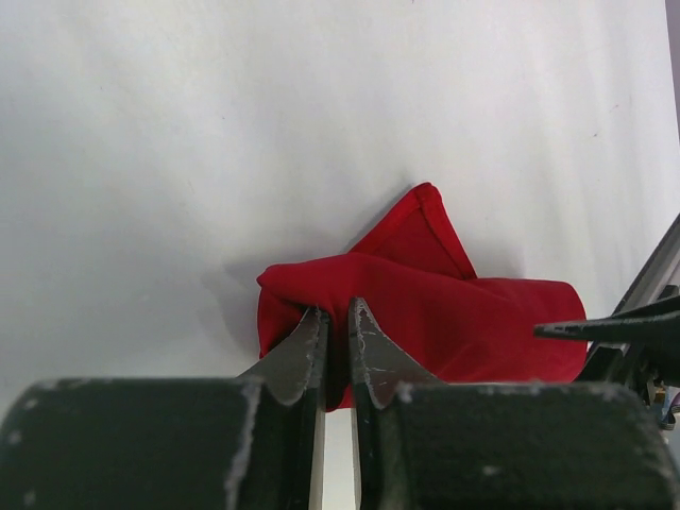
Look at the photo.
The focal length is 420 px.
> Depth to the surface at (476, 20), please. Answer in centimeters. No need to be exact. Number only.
24
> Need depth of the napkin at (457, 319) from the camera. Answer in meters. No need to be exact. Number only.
0.19
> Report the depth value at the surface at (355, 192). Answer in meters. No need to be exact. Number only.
0.18
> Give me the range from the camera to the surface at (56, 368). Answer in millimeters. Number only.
115
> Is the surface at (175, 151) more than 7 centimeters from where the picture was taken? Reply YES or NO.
YES
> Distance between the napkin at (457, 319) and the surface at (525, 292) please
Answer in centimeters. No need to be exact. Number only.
6
